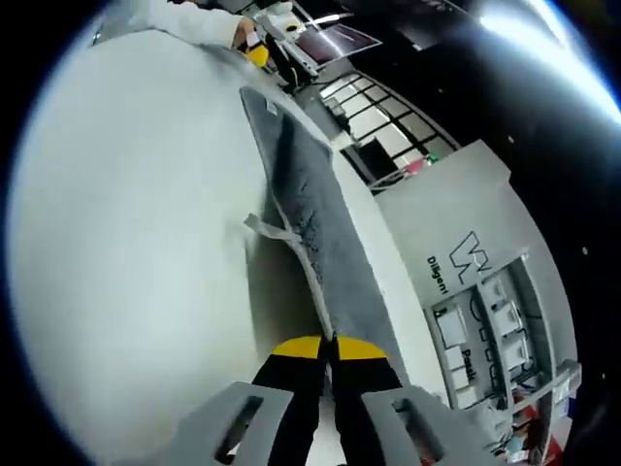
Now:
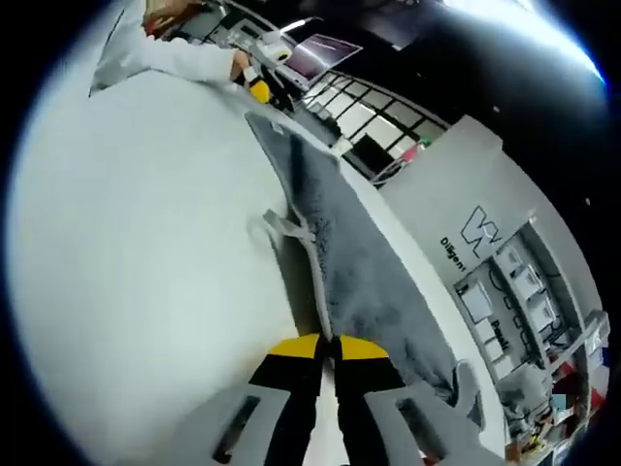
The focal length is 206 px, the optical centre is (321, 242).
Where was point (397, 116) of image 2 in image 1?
[410, 128]
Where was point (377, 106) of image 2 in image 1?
[393, 114]
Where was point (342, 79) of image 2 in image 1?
[363, 80]
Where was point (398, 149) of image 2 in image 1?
[404, 160]
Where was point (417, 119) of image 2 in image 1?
[429, 135]
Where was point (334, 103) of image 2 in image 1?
[350, 102]
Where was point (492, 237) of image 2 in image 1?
[480, 266]
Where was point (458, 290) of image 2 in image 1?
[435, 312]
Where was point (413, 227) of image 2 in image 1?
[403, 240]
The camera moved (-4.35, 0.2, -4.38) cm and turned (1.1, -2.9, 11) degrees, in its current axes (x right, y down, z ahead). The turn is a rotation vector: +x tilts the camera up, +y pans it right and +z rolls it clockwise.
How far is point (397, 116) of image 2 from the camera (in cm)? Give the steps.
Same point in image 1: (410, 128)
Lens distortion: too large to triangulate
Depth by eye ≈ 359.6 cm
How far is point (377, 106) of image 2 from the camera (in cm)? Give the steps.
Same point in image 1: (393, 114)
Lens distortion: too large to triangulate
Depth by eye ≈ 395.8 cm
